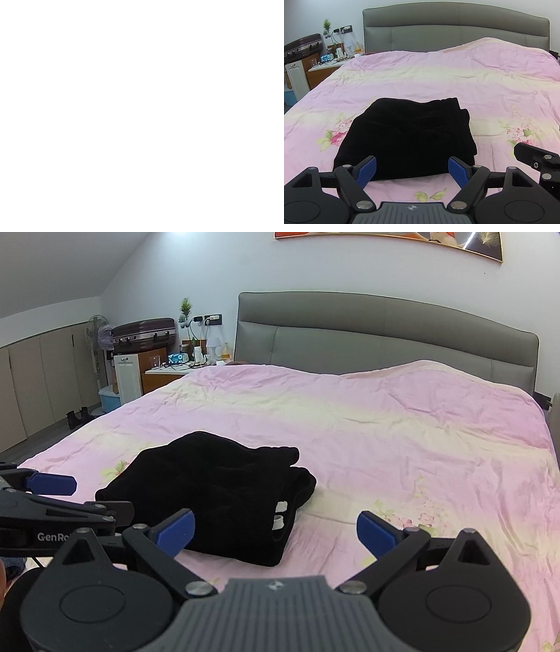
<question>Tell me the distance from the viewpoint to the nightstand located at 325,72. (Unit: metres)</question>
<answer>1.49m.</answer>
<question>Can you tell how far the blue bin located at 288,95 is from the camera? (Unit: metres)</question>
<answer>1.93m.</answer>
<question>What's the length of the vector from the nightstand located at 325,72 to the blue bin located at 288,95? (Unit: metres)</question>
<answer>1.25m.</answer>
